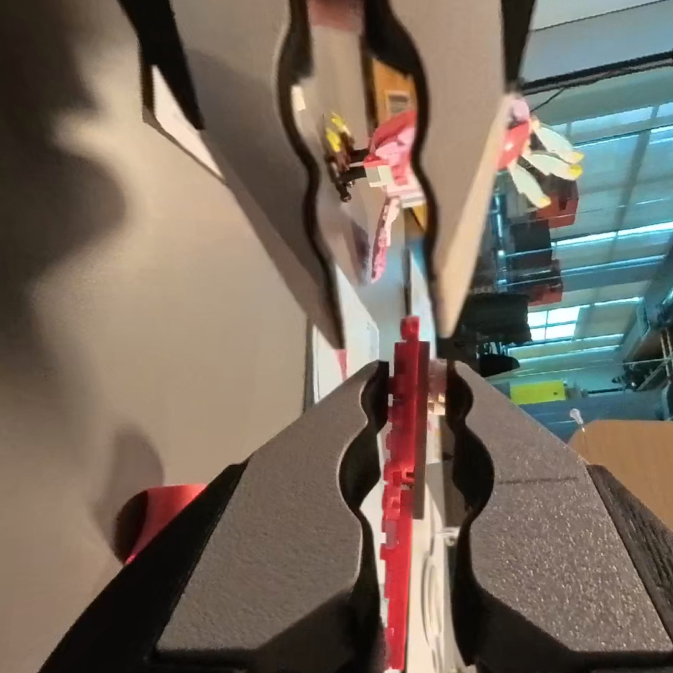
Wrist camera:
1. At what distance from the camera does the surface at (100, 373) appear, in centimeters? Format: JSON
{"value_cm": 14.3}
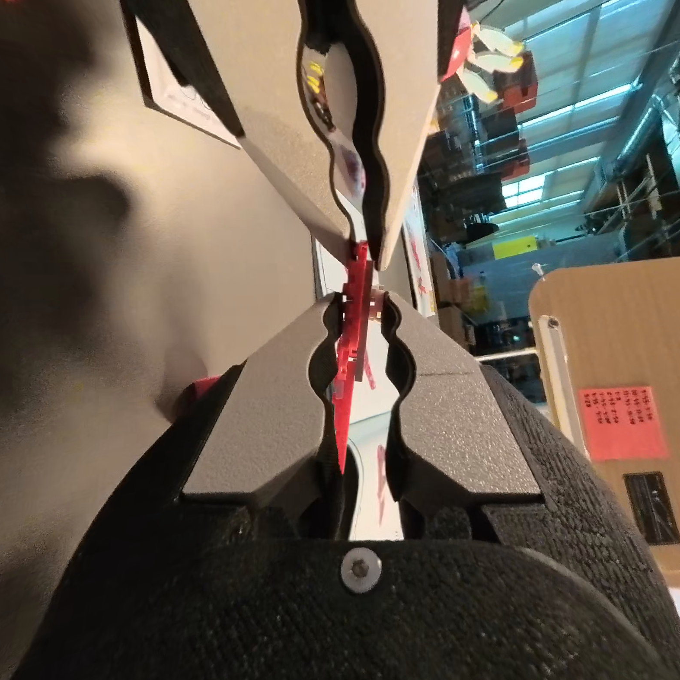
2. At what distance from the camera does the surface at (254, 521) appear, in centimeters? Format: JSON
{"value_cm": 6.5}
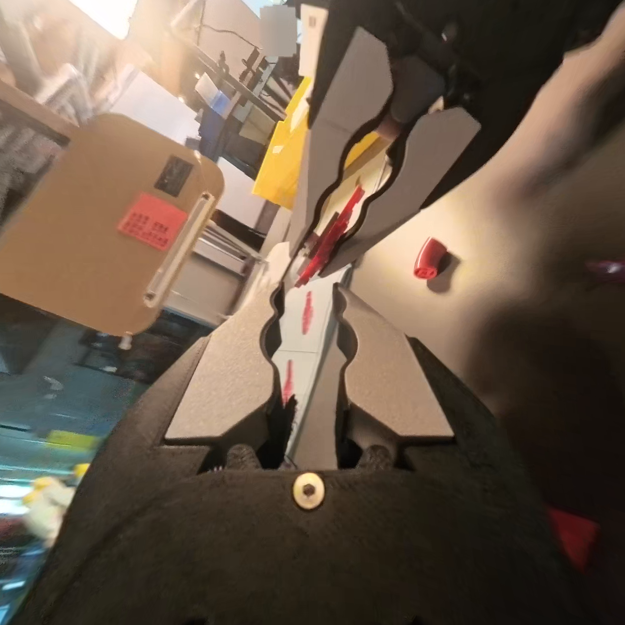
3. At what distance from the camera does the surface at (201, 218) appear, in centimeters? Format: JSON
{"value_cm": 44.5}
